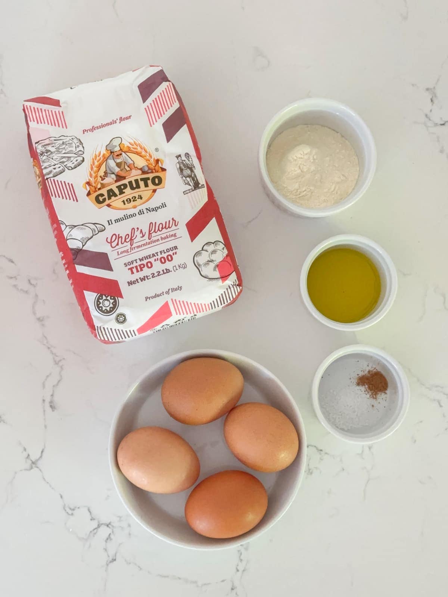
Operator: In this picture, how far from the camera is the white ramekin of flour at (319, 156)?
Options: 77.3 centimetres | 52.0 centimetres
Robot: 52.0 centimetres
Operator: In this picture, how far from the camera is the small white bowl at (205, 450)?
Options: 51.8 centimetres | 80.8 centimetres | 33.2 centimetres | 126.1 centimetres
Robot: 51.8 centimetres
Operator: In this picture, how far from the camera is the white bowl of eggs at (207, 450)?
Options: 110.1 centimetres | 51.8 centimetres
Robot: 51.8 centimetres
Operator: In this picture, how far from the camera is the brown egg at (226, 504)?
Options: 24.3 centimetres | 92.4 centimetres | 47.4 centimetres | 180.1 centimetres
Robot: 47.4 centimetres
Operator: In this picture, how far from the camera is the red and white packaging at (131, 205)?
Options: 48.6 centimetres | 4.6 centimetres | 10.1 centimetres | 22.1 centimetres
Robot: 48.6 centimetres
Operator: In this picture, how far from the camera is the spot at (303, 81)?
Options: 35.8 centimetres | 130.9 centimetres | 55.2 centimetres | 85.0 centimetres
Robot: 55.2 centimetres
